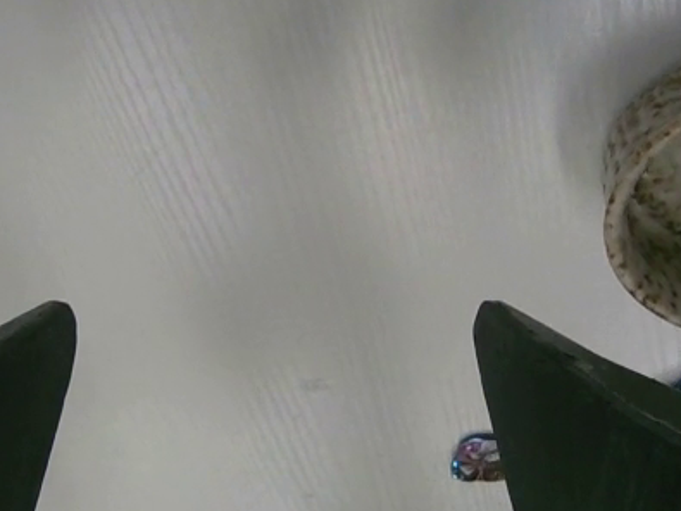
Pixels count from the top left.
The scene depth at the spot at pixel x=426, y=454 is 297 mm.
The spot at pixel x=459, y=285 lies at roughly 246 mm from the camera.
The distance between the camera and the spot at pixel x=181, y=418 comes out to 313 mm.
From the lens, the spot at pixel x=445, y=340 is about 261 mm away.
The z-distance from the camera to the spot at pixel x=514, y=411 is 130 mm.
